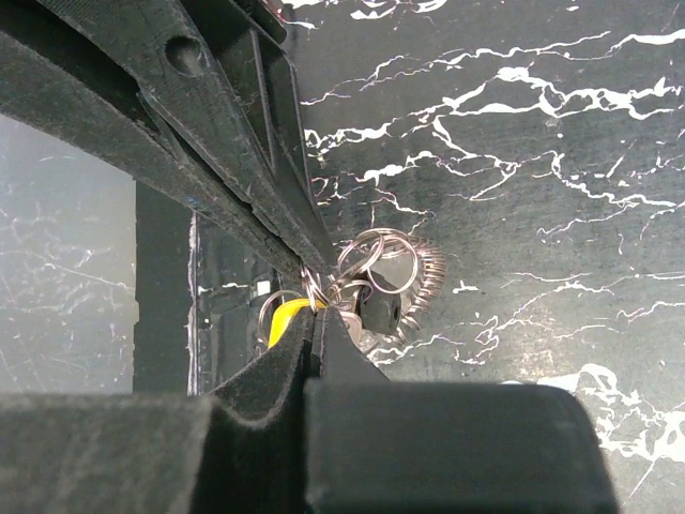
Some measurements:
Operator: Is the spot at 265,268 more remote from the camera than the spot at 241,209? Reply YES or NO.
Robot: YES.
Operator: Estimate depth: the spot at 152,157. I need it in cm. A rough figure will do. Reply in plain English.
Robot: I'd estimate 12 cm.
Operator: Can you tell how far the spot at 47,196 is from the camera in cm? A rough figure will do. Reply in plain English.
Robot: Close to 42 cm.
